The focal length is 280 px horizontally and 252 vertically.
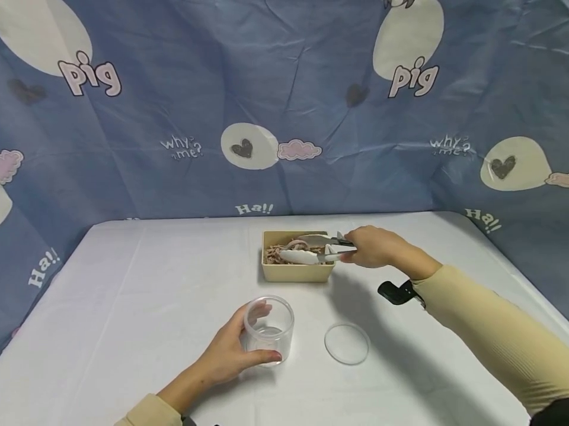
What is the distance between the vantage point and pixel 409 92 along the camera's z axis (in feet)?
1.953

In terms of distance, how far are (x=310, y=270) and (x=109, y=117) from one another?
524 mm

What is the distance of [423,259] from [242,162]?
0.407 m

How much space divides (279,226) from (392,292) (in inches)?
14.92

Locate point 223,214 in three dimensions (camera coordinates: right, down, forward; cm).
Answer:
(-16.3, 0.4, 75.3)

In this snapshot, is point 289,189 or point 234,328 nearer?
point 234,328

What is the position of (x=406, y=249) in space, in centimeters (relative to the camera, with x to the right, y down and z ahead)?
(16.6, 5.5, 40.1)

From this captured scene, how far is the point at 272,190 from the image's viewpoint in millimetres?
688

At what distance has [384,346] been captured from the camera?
49.6 cm

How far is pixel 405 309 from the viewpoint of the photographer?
560 mm

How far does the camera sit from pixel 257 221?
31.10 inches

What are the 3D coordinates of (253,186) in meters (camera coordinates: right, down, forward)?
(-0.075, -0.071, 0.676)

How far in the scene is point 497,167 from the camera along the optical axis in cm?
61.4

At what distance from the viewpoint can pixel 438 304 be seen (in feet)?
1.171

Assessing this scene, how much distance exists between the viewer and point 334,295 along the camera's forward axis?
578mm

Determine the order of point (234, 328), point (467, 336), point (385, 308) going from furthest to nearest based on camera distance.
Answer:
1. point (385, 308)
2. point (234, 328)
3. point (467, 336)

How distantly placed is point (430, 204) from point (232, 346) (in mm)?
656

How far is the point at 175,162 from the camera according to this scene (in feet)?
2.021

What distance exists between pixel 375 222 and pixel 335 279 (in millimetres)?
243

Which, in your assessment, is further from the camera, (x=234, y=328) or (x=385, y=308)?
(x=385, y=308)

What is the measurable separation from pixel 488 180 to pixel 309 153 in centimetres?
39.1

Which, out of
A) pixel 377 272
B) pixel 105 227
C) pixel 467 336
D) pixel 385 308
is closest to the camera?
pixel 467 336

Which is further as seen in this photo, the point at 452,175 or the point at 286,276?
the point at 452,175
